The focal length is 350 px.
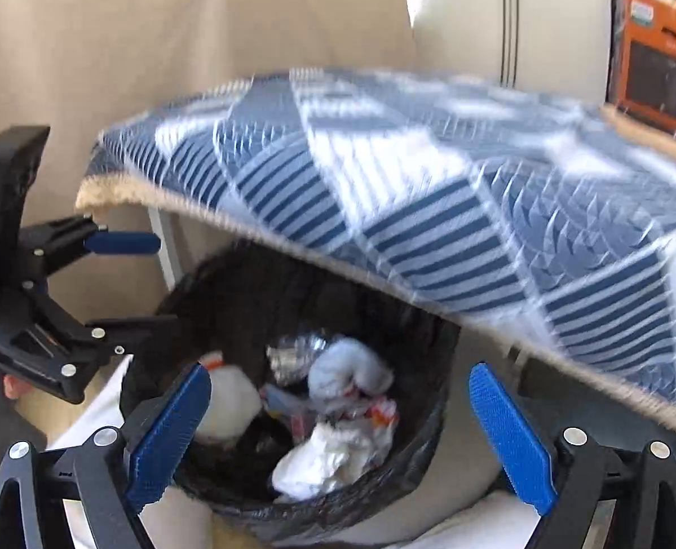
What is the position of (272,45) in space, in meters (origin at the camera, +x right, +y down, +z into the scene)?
(-0.134, -0.472, 0.596)

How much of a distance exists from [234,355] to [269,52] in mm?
597

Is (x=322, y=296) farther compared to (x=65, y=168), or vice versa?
(x=65, y=168)

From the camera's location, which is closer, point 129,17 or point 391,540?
point 391,540

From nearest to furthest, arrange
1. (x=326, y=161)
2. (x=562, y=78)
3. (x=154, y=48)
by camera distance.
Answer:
(x=326, y=161) < (x=154, y=48) < (x=562, y=78)

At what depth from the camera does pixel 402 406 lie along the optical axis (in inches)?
12.57

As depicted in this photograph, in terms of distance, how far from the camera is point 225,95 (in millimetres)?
479

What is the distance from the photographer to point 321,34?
2.274ft

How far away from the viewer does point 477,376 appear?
11.2cm

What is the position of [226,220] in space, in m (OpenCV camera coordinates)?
(-0.095, -0.046, 0.285)

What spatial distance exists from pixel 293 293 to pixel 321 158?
183 millimetres

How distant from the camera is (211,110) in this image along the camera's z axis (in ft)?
1.207

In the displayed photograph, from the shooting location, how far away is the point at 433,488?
0.960 ft

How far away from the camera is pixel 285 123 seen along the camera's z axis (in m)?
0.257

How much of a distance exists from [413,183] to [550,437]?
141 millimetres

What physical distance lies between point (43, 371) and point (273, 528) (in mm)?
143

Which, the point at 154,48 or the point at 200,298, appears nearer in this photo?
the point at 200,298

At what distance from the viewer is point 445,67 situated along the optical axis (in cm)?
146.1

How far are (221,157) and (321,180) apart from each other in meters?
0.095

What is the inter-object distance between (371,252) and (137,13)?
0.564 m

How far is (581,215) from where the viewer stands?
137 mm

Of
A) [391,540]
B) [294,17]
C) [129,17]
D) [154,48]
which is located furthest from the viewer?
[294,17]

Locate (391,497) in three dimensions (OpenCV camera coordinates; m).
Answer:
(0.030, 0.122, 0.160)
